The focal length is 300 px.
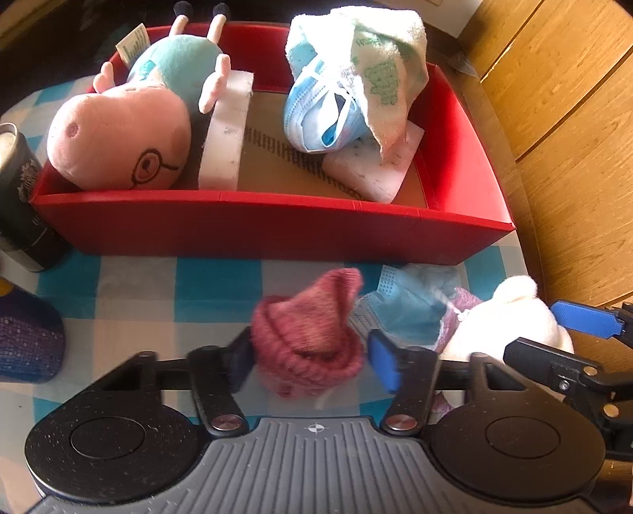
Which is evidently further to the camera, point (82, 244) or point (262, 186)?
point (262, 186)

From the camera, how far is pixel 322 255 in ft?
0.60

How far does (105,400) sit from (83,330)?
12.2cm

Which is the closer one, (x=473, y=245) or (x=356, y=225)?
(x=356, y=225)

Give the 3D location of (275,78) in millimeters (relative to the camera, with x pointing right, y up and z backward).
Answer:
(-37, 175, -229)

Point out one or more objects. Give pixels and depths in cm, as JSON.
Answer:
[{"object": "blue face mask", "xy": [317, 115], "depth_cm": 18.1}, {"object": "white towel", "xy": [380, 71], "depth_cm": 17.1}, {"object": "pink pig plush", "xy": [119, 135], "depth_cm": 10.2}, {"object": "red knitted sock", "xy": [313, 336], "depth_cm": 12.5}, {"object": "cream plush toy", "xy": [514, 316], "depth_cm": 12.5}, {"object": "red box", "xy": [277, 229], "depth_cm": 14.7}]

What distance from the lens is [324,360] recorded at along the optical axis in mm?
127

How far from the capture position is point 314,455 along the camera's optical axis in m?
0.05

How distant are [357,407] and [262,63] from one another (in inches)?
11.07

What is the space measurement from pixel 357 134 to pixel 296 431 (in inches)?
7.26

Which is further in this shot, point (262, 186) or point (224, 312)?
point (262, 186)

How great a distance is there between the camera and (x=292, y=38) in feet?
0.56

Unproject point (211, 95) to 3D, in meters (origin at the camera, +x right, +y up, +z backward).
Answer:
(-0.056, 0.094, -0.133)

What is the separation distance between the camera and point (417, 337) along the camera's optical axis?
186 mm

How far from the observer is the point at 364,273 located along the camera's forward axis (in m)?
0.20

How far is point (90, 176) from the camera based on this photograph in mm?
101

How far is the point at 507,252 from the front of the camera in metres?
0.25

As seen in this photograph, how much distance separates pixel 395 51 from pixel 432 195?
124 mm
